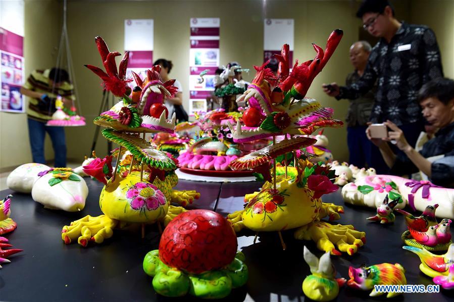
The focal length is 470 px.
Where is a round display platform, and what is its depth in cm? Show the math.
Position in the image: (215, 175)
Opposite edges: (177, 173), (254, 177)
Size in pixels = √((254 − 177)² + (177 − 173)²) = 77 px
True size ≈ 31.5 cm
Distance = focal length × true size / size in pixels = 470 × 31.5 / 77 = 192.3 cm
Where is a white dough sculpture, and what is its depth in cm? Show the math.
Position in the image: (60, 190)
Opposite edges: (34, 185), (88, 194)
Size in pixels = √((88 − 34)² + (194 − 185)²) = 55 px
True size ≈ 17.1 cm
Distance = focal length × true size / size in pixels = 470 × 17.1 / 55 = 146.1 cm
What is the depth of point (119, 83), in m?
1.30
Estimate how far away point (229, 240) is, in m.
1.13
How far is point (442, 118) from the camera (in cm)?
177.2
